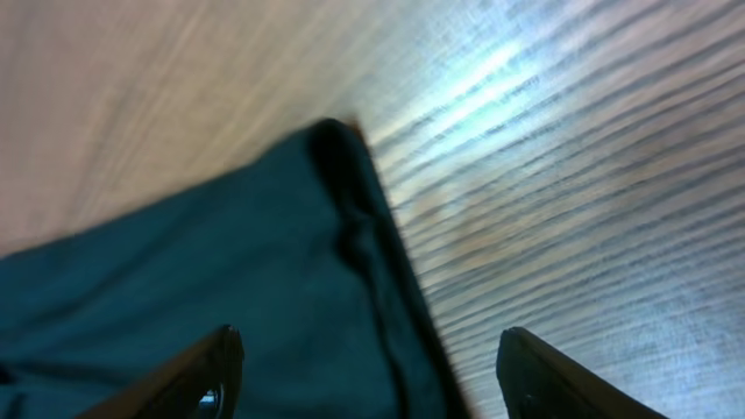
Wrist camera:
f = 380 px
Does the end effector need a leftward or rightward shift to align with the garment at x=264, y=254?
left
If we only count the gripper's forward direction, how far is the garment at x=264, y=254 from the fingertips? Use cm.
11
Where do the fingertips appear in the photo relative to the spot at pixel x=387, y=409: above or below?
above
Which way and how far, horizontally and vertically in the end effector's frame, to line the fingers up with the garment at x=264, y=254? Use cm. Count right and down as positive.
[-6, 4]
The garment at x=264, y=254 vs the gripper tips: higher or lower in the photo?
higher
